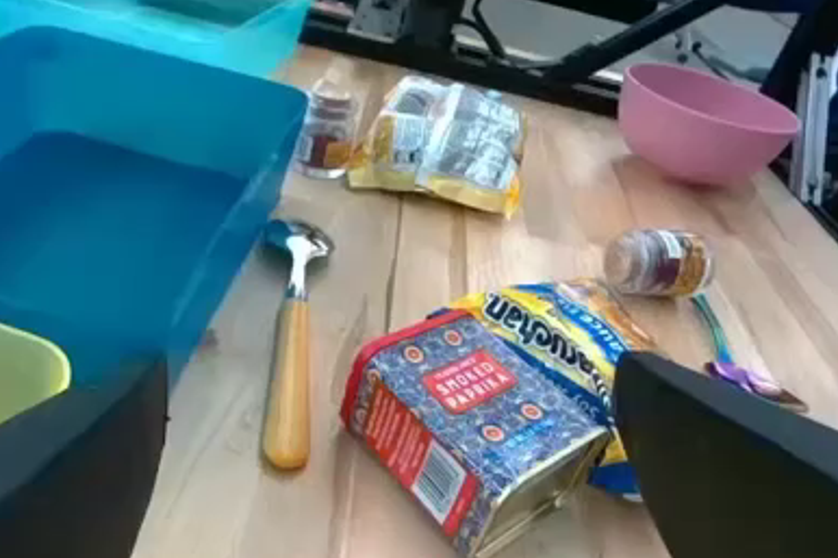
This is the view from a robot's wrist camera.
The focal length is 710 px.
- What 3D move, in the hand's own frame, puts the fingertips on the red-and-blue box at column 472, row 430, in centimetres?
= 3.9 to the right / 9.0 down / 12.1 forward
